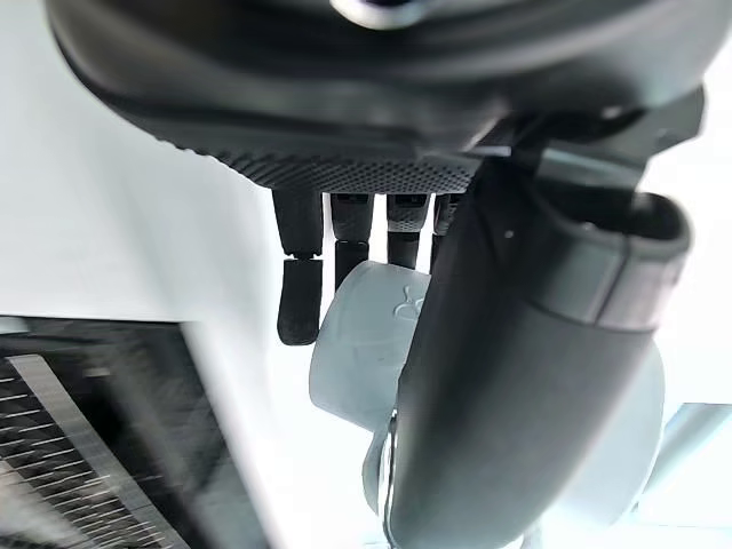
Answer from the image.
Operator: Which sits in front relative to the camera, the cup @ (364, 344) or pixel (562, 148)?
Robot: The nearer one is pixel (562, 148).
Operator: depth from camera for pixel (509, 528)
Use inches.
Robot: That's 2.5 in.
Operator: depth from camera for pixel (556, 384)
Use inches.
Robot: Depth: 1.9 in.
